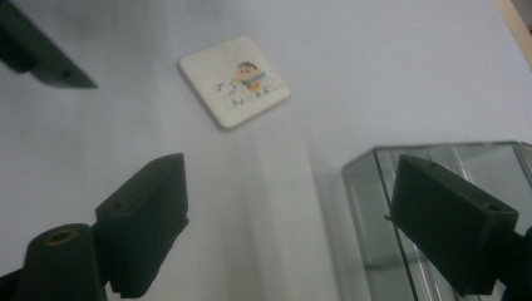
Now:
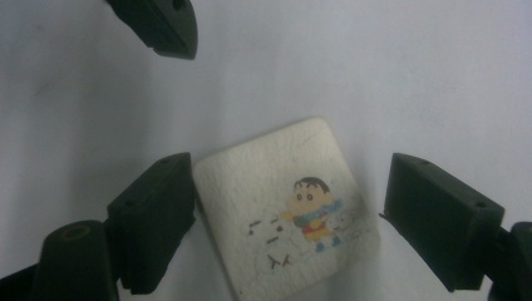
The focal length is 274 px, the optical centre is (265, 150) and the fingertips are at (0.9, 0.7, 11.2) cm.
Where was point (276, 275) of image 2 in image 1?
[238, 108]
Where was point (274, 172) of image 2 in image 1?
[226, 61]
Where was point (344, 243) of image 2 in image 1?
[271, 93]
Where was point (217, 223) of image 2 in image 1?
[198, 85]
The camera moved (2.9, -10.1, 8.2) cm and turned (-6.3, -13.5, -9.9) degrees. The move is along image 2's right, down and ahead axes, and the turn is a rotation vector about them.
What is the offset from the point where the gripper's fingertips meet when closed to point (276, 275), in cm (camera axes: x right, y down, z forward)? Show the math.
In image 1: (238, 108)
Lens distortion: small
With the camera's turn undone = (238, 108) rotated by (6.3, 13.5, 9.9) degrees = (313, 78)
Shift in y = 78 - 275 = -197 px
Pixels from centre = 78 - 150 = -72 px
Depth = (focal length * move down - pixels from centre * move ahead) / shift = (274 * (-10.1) - (-72) * 8.2) / (-197) = (-2767.4 - (-590.4)) / (-197) = -2177 / (-197) = 11.1 cm
Right of the camera = (x - centre x) * depth / focal length = (276 - 265) * 11.1 / 274 = 0.4 cm
Down from the camera = (y - centre y) * depth / focal length = (275 - 150) * 11.1 / 274 = 5.1 cm
Offset = (right, down, depth) - fingertips = (0.4, 5.1, 11.1) - (0.9, 0.7, 11.2) = (-0.5, 4.4, -0.1) cm
Between the fingers? no
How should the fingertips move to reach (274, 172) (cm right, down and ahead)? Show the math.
In image 1: (226, 61)
Lens distortion: small
With the camera's turn undone = (226, 61) rotated by (6.3, 13.5, 9.9) degrees = (310, 26)
Shift in y = 26 - 172 = -146 px
Pixels from centre = 26 - 150 = -124 px
Depth = (focal length * move down - pixels from centre * move ahead) / shift = (274 * (-10.1) - (-124) * 8.2) / (-146) = (-2767.4 - (-1016.8)) / (-146) = -1750.6 / (-146) = 12.0 cm
Right of the camera = (x - centre x) * depth / focal length = (274 - 265) * 12.0 / 274 = 0.4 cm
Down from the camera = (y - centre y) * depth / focal length = (172 - 150) * 12.0 / 274 = 1.0 cm
Offset = (right, down, depth) - fingertips = (0.4, 1.0, 12.0) - (0.9, 0.7, 11.2) = (-0.5, 0.3, 0.8) cm
Between the fingers? maybe
